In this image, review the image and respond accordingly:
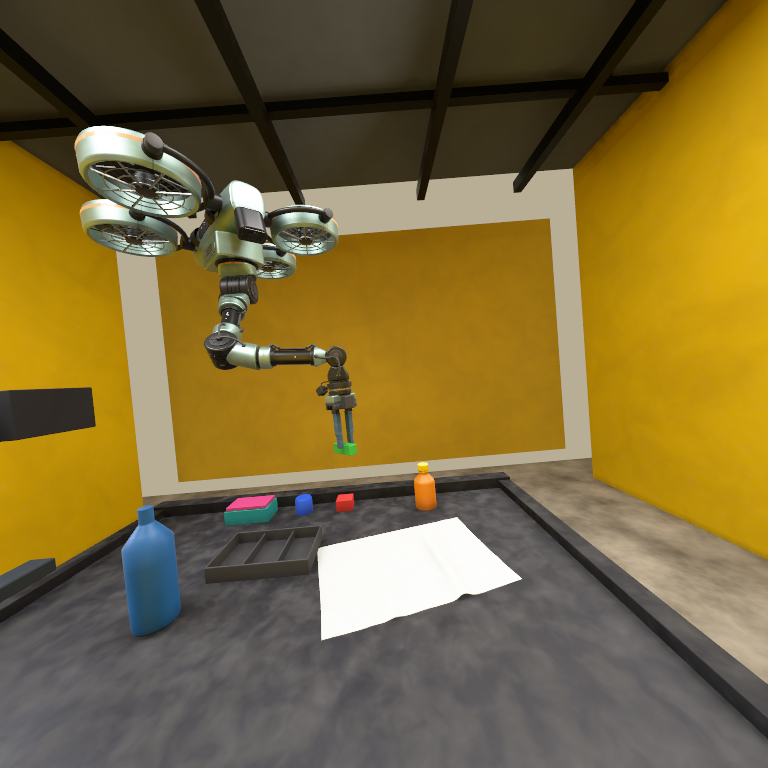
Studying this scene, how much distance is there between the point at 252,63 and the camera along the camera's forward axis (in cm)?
156.7

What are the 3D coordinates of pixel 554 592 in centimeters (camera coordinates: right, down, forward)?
(30.1, 36.8, 50.3)

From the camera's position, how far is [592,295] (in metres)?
2.535

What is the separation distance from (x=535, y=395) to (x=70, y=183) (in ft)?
16.305

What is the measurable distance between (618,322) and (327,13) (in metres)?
2.674

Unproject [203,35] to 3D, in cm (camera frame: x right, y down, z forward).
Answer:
(-90.3, -174.3, 142.6)

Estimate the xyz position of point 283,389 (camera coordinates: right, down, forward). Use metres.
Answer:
(-1.281, 0.070, 3.634)

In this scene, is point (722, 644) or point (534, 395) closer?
point (722, 644)

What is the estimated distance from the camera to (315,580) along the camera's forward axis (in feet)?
1.918

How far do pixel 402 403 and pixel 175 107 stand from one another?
312.5cm

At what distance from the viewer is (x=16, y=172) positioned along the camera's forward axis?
75.51 inches

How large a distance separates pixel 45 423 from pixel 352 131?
2435 millimetres

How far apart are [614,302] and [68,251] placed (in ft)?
14.180

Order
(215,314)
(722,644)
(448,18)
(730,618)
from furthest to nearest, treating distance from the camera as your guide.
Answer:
(215,314) → (448,18) → (730,618) → (722,644)

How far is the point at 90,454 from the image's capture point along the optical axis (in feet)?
7.355

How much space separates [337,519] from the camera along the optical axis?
0.834m

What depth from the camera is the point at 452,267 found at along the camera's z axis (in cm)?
361.9

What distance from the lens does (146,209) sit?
83.4 centimetres

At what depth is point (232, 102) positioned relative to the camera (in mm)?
1771

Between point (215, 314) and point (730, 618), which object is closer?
point (730, 618)

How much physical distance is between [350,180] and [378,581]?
298.9 centimetres

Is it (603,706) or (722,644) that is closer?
(603,706)

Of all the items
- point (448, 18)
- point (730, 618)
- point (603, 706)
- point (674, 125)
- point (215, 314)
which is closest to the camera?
point (603, 706)
